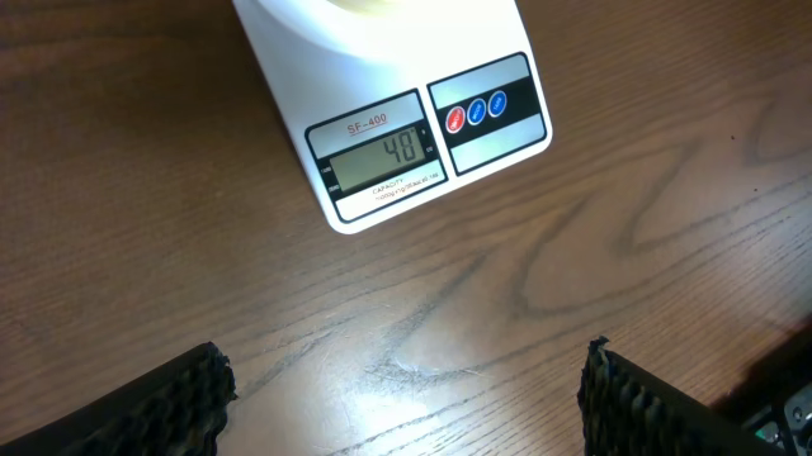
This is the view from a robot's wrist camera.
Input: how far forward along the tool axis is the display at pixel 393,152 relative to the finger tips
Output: 15.4 cm in the pointing direction.
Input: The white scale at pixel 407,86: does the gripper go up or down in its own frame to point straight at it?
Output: Shift up.
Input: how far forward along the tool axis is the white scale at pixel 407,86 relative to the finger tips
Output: 16.8 cm in the pointing direction.
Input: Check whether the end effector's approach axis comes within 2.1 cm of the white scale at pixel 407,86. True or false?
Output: False.
